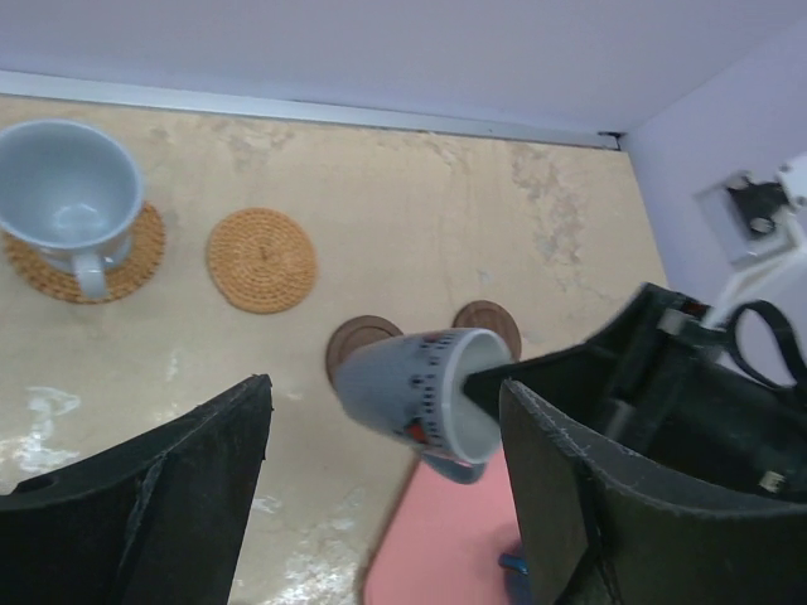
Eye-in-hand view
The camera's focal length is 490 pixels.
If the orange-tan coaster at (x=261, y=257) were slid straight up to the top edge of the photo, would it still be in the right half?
no
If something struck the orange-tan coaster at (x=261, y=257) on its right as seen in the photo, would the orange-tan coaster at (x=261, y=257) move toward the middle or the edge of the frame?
the edge
